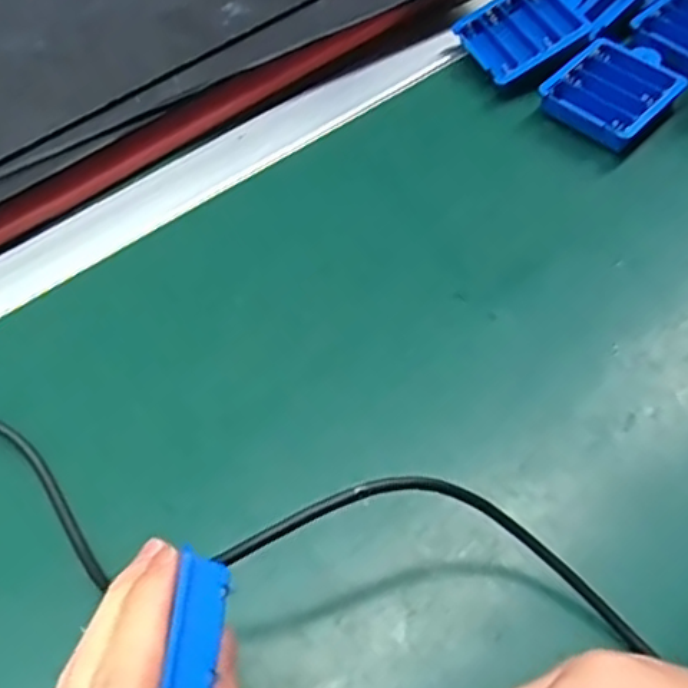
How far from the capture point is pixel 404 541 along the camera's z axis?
15.23 inches

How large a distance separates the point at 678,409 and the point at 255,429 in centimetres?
19.8

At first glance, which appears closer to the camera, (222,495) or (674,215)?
(222,495)

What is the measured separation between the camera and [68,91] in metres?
0.480

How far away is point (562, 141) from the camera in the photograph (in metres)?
0.505

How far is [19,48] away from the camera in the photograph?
510 millimetres

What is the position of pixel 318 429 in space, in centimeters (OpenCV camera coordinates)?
(-1.2, 3.9, 41.5)

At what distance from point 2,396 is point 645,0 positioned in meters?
0.458

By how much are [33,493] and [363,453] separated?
0.500 feet

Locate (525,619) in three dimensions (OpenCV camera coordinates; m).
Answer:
(0.073, 0.109, 0.365)

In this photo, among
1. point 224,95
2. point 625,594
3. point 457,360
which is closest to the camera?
point 625,594

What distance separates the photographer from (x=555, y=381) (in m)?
0.424

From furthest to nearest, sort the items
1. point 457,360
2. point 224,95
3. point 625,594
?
point 224,95 > point 457,360 > point 625,594

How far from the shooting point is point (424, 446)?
408mm

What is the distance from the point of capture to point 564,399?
419mm

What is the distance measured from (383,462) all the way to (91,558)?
0.442ft

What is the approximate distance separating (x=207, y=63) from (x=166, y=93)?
0.034 m

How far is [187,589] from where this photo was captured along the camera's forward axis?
0.261 meters

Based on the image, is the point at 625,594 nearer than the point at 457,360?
Yes

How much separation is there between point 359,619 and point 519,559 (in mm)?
73

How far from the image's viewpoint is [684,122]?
0.503 metres

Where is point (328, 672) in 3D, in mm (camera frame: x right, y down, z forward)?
(-6, 129, 363)

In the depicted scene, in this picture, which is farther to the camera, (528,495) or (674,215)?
(674,215)
